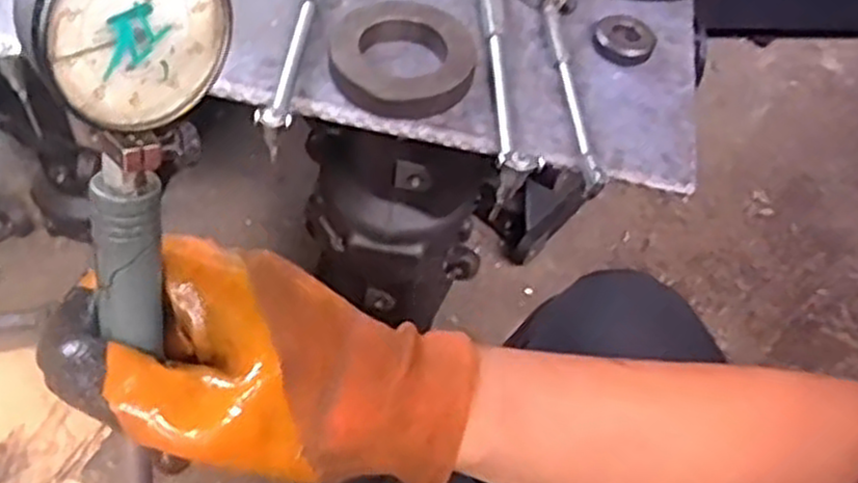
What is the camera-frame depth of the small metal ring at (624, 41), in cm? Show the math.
Opposite edges: (591, 39), (657, 39)
Actual size across the line of sight ≈ 5.7 cm
Apparent size = 657 - 591 = 66 px
Focal length ≈ 790 px
Distance = focal length · actual size / apparent size = 790 · 5.7 / 66 = 68.2 cm
